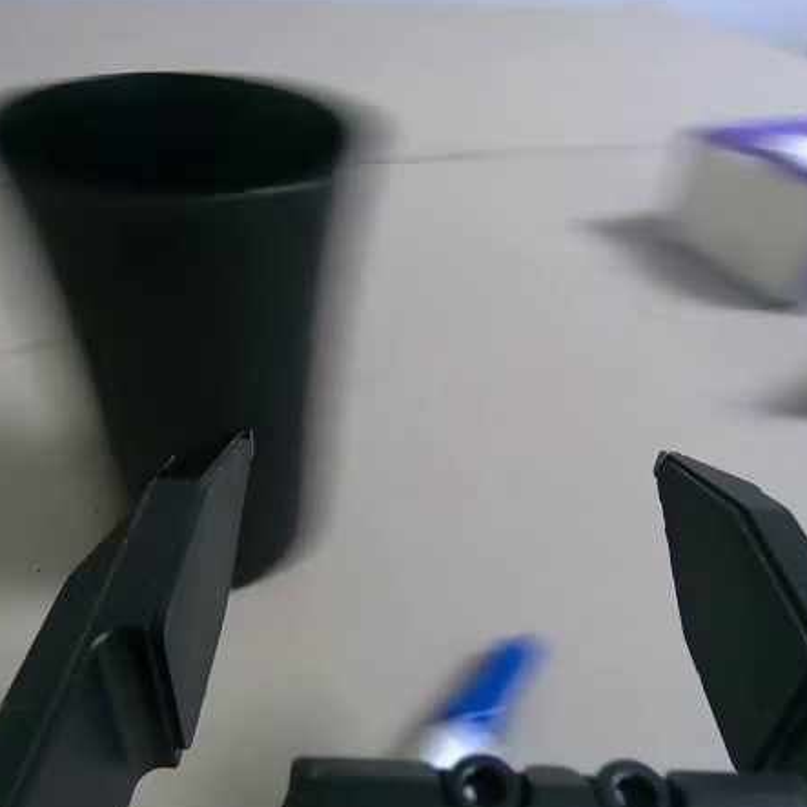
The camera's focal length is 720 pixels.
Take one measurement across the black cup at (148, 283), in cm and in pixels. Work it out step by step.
Actual size ≈ 10.5 cm
Endpoints: (123, 480), (176, 74)
Size in the image = √((176 − 123)² + (480 − 74)²) = 409 px
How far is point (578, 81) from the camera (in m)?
0.65
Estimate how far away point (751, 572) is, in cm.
9.3
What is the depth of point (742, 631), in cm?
9.4
